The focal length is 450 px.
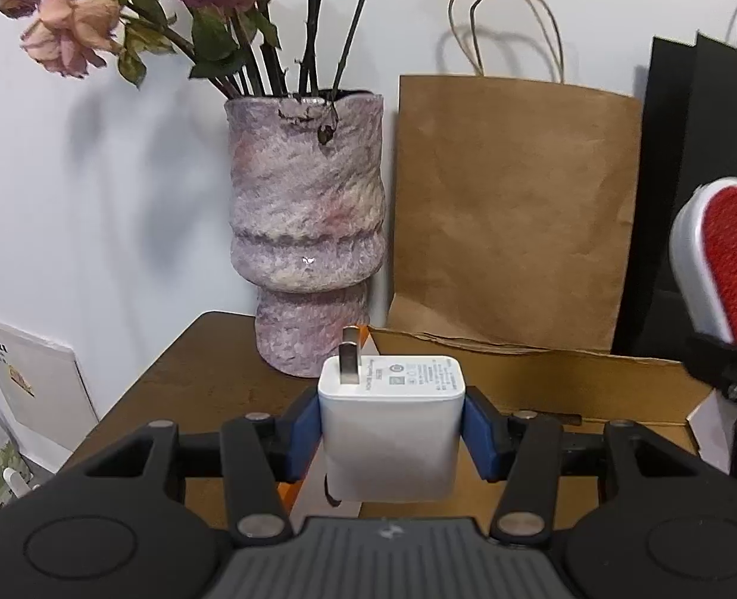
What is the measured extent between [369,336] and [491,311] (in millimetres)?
108

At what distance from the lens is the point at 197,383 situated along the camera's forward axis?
379mm

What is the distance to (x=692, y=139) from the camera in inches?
9.32

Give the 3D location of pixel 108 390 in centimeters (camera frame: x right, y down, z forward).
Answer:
(-46.2, 16.4, 68.0)

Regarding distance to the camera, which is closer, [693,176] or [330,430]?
[330,430]

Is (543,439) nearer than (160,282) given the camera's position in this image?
Yes

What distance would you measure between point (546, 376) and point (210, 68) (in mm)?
349

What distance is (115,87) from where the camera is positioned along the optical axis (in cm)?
42.7

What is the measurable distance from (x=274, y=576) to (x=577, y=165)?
0.339 metres

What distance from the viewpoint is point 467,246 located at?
1.175ft

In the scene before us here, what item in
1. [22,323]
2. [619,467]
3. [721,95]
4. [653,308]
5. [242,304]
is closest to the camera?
[619,467]

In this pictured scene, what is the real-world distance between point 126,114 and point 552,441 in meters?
0.544

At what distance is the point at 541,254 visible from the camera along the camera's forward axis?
33.5 centimetres

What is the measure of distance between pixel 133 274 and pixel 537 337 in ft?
1.649

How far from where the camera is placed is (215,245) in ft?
1.612

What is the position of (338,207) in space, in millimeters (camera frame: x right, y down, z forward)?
(-22, -66, 315)

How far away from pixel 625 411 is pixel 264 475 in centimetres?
34.9

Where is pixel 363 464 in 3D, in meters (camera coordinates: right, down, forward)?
(-0.002, 0.056, 0.142)

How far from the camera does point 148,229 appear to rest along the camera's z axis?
50.4cm

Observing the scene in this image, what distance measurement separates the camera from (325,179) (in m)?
0.302

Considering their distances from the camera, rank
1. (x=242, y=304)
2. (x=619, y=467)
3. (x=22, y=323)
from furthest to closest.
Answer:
(x=22, y=323), (x=242, y=304), (x=619, y=467)

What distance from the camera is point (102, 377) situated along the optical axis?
66.7 cm

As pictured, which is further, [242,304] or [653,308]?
[242,304]
